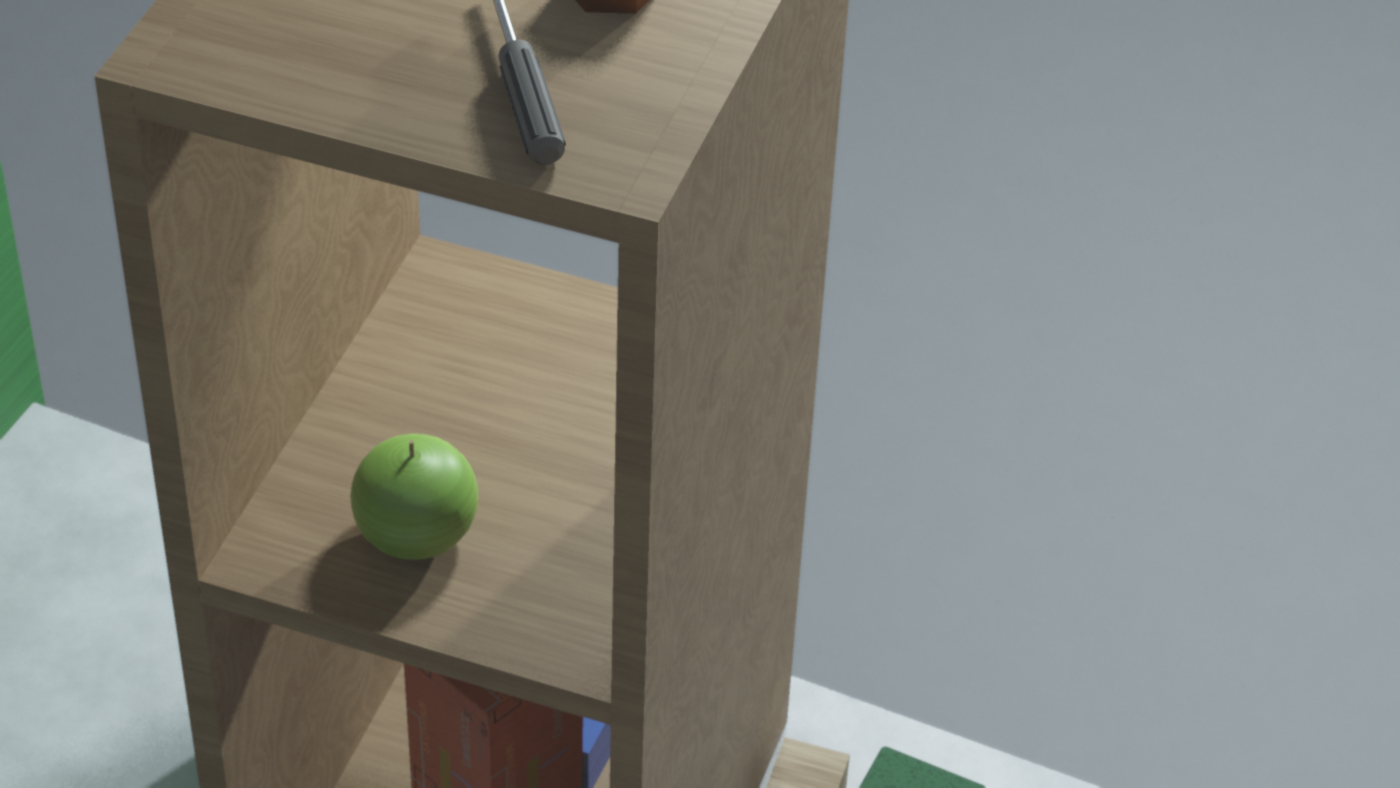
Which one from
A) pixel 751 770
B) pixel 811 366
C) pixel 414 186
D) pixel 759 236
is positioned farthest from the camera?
pixel 751 770

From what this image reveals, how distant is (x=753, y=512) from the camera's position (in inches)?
59.92

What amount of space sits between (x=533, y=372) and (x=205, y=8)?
0.357 metres

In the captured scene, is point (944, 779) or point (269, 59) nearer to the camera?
point (269, 59)

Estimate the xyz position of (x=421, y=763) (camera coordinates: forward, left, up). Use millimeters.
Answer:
(1609, 156, -206)

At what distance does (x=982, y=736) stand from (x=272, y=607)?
154.8 centimetres

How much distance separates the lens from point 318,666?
1653mm

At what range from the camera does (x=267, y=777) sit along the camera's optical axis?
1618 mm

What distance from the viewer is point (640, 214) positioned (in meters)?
1.168

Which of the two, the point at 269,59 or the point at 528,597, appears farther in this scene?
the point at 528,597

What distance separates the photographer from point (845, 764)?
1.736 metres

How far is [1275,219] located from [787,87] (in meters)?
2.220

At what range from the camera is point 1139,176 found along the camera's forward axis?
3.501 metres

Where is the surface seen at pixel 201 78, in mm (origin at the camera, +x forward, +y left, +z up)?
(1222, 211, 134)

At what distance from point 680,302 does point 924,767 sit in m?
0.602

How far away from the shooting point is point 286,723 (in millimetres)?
1625

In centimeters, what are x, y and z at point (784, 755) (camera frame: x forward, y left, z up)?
(174.0, -5.1, -21.8)

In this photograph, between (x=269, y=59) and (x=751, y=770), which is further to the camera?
(x=751, y=770)

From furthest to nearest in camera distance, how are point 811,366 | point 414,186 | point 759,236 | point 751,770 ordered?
point 751,770, point 811,366, point 759,236, point 414,186

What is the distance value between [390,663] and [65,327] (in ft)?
5.180

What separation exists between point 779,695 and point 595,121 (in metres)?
0.629

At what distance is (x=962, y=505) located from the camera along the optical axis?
10.184 feet

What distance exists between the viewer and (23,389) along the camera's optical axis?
6.461 ft
